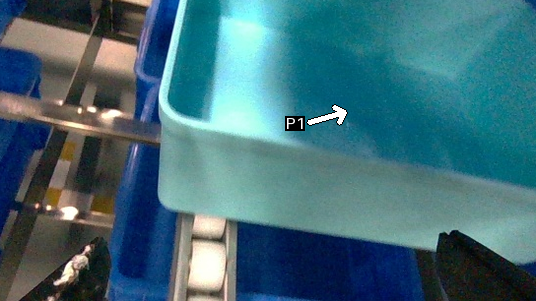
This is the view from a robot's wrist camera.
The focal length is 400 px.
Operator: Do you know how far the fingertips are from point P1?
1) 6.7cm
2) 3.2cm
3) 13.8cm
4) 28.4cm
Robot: 4)
